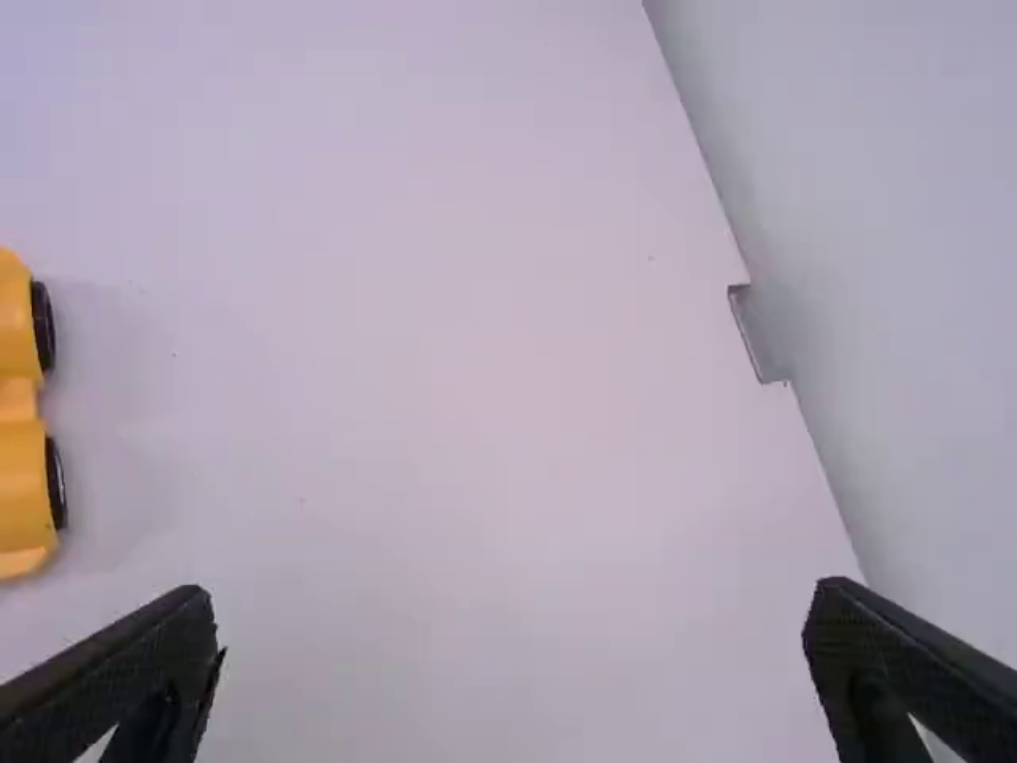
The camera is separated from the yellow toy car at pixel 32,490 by 0.158 m.
